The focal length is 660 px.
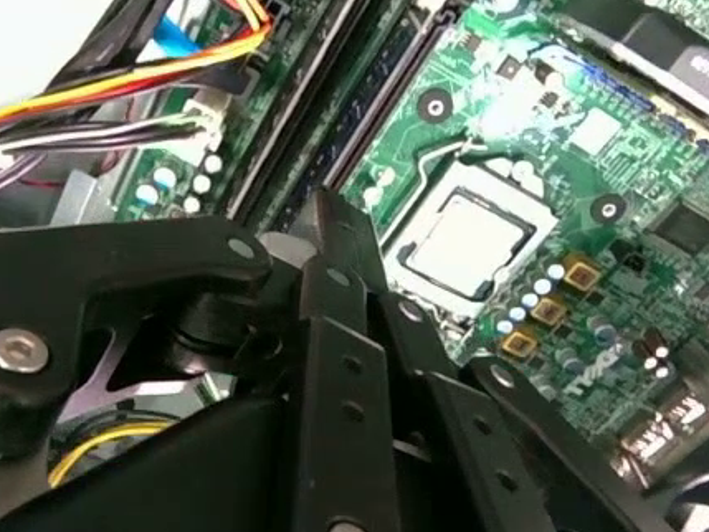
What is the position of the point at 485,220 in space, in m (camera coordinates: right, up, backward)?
(0.046, 0.016, -0.240)

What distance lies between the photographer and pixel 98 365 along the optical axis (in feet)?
0.32

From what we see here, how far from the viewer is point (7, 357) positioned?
2.69 inches

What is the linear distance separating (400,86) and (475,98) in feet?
0.09

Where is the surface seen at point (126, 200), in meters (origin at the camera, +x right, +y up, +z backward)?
(-0.086, 0.025, -0.239)

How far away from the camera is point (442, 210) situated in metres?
0.24

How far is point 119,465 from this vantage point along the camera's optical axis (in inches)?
2.70

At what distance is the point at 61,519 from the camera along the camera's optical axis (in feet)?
0.19

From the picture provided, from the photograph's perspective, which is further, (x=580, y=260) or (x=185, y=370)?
(x=580, y=260)

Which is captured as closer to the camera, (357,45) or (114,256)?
(114,256)

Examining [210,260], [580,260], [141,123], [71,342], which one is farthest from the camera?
[580,260]

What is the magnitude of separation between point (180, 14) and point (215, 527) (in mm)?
184

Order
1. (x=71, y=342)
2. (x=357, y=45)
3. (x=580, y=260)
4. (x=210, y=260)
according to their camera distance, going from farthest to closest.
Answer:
(x=580, y=260), (x=357, y=45), (x=210, y=260), (x=71, y=342)

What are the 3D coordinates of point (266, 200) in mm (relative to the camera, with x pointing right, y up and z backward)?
(-31, 23, -232)

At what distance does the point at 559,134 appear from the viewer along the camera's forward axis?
0.23m

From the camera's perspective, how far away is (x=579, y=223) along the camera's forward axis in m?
0.25

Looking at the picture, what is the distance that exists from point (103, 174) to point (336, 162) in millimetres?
90

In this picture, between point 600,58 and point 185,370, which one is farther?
point 600,58

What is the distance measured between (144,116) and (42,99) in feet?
0.19

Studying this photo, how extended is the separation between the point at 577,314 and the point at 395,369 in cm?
17.5

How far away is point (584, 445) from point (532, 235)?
13.5 centimetres

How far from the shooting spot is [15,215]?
251 mm

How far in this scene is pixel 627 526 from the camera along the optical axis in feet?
0.33
